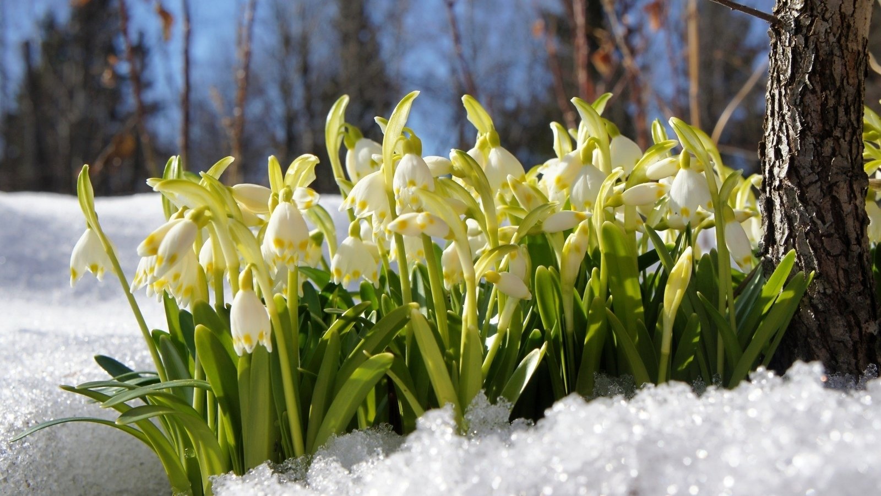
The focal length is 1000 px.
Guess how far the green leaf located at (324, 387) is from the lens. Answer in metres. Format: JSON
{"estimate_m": 0.278}
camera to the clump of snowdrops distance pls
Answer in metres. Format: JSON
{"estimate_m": 0.283}
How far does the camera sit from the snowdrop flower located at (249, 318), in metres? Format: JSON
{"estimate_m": 0.251}
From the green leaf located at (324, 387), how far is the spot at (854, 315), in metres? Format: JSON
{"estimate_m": 0.161}
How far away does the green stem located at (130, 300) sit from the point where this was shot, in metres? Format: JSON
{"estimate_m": 0.284}
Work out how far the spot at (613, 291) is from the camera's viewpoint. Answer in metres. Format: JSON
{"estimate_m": 0.296}
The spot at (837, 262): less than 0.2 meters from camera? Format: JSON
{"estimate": false}
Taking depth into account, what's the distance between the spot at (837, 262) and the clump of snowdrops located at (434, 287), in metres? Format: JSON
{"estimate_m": 0.124}
